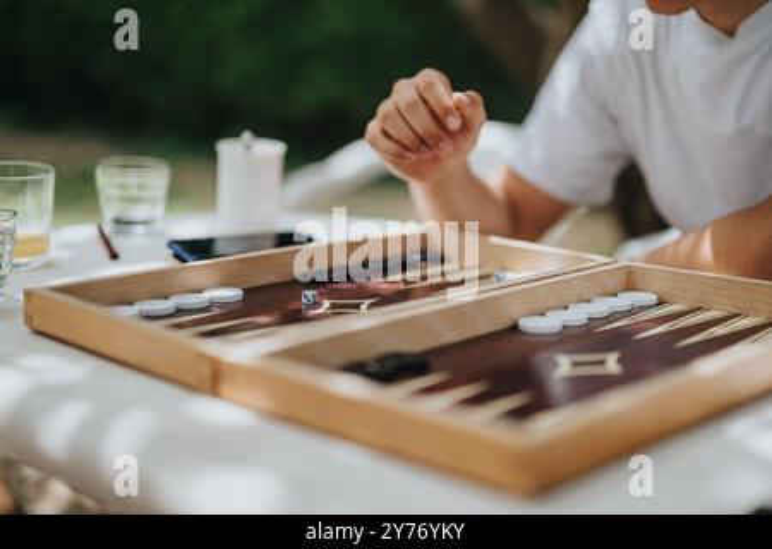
the glass of water at x=132, y=193 distance from viewpoint: 6 feet
distance from the white checker at x=592, y=309 to the glass of water at x=132, y=193: 2 feet
